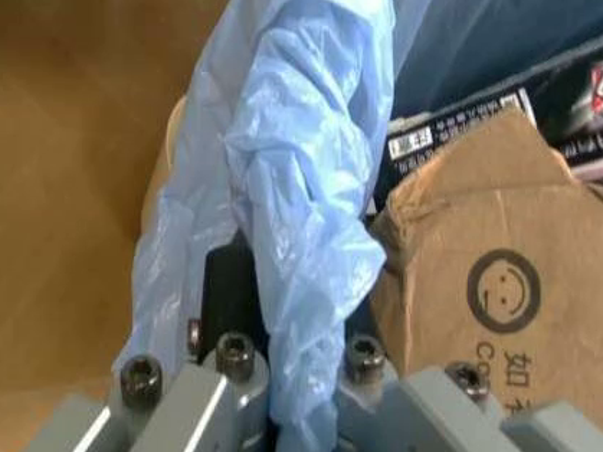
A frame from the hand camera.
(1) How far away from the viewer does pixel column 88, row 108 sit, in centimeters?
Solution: 96.8 cm
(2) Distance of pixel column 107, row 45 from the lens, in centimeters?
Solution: 104.4 cm
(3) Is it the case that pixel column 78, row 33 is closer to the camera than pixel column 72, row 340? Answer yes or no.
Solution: no
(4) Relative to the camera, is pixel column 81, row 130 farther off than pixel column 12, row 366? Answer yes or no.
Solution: yes
